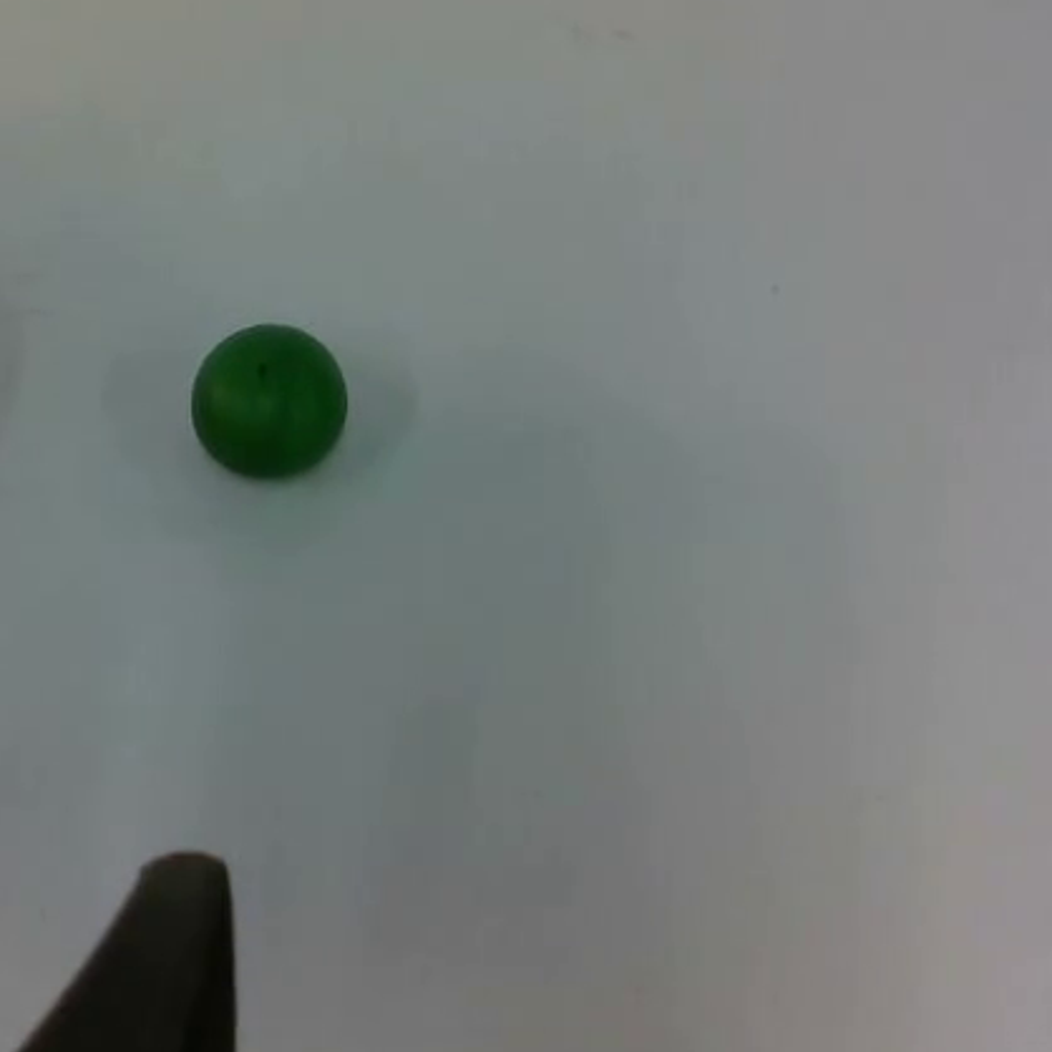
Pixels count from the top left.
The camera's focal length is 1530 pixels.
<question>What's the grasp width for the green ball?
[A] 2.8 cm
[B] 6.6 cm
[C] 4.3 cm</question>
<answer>[C] 4.3 cm</answer>
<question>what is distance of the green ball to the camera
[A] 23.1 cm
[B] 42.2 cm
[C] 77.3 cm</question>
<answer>[B] 42.2 cm</answer>
